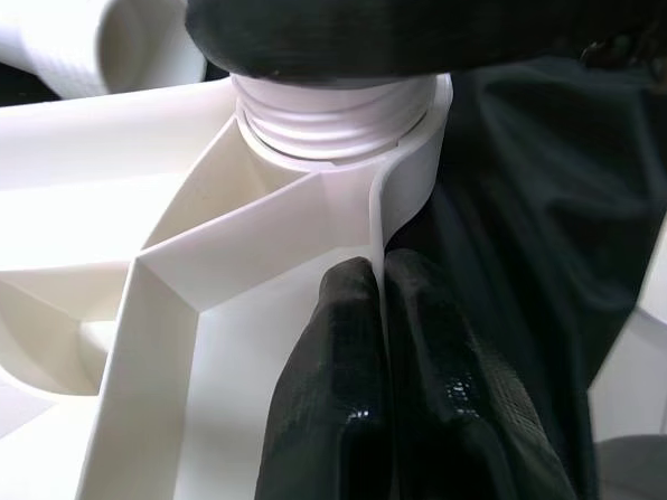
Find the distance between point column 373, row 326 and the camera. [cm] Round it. 7
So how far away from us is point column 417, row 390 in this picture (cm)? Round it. 6
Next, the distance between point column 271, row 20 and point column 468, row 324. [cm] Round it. 5
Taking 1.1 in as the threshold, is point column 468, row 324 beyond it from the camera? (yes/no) yes
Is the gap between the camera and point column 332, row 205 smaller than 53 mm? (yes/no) no
